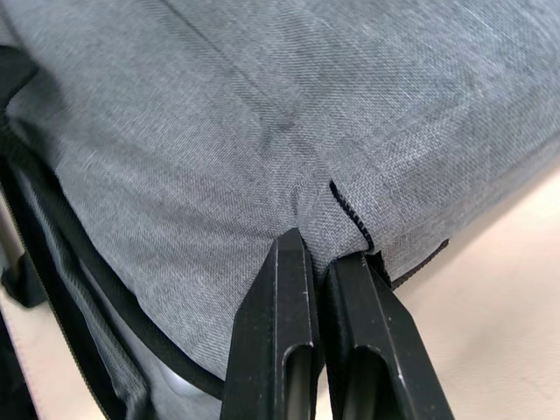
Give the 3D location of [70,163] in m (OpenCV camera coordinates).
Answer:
(-0.080, -0.018, 0.131)

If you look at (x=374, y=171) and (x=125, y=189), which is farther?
(x=125, y=189)

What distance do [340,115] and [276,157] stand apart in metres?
0.023

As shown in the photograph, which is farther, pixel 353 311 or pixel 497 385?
pixel 497 385

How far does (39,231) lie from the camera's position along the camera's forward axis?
14.5 cm

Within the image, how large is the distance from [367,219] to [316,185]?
19 millimetres

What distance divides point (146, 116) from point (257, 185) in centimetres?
4.7

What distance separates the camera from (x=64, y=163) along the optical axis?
0.133 metres

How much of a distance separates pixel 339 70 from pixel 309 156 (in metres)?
0.026

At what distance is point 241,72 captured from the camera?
0.360 ft

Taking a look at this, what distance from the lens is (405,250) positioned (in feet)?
0.271

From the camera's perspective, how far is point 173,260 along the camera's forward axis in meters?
0.108

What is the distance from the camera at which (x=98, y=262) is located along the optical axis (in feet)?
0.414

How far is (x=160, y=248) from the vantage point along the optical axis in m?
0.111

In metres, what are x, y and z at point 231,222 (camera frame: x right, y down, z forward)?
(-0.015, 0.004, 0.106)

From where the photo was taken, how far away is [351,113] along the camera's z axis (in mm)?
93

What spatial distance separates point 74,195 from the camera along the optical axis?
0.430 ft

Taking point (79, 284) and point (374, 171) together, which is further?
point (79, 284)

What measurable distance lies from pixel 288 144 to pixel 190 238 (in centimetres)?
4.2

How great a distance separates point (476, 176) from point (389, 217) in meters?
0.024

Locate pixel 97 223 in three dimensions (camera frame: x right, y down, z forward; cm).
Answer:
(-6.6, 0.5, 12.5)
